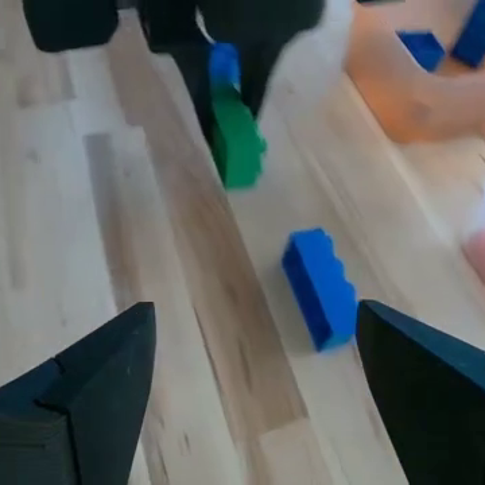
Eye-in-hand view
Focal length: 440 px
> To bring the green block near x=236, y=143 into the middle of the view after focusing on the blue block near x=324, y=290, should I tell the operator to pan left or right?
left
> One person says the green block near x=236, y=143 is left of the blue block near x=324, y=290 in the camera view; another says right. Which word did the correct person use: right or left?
left
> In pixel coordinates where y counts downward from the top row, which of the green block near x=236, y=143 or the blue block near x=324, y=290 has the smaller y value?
the green block
